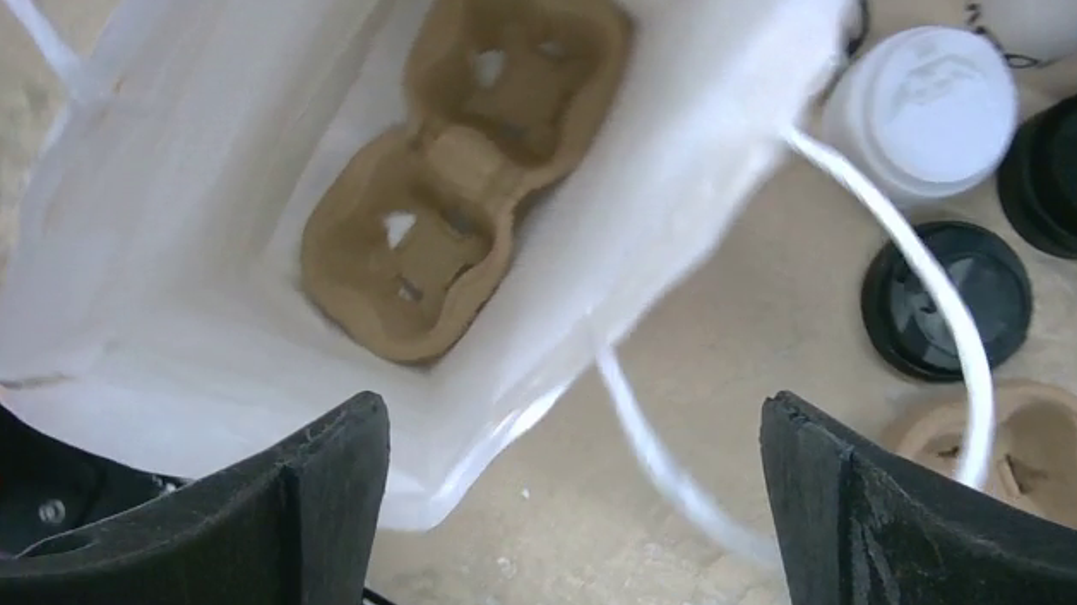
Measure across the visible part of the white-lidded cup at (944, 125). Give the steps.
Physical size ≈ 8.8 cm
Edge pixels: (867, 54), (993, 170)
Size in pixels = √((993 − 867)² + (170 − 54)²) = 171 px
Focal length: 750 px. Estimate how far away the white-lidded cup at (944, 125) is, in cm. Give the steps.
Depth = focal length × physical size ÷ size in pixels = 750 × 8.8 ÷ 171 = 38.6 cm
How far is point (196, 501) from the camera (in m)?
0.090
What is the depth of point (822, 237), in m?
0.432
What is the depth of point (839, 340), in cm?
43.0
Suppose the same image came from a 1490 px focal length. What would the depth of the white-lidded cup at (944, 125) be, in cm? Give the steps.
Depth = focal length × physical size ÷ size in pixels = 1490 × 8.8 ÷ 171 = 76.7 cm
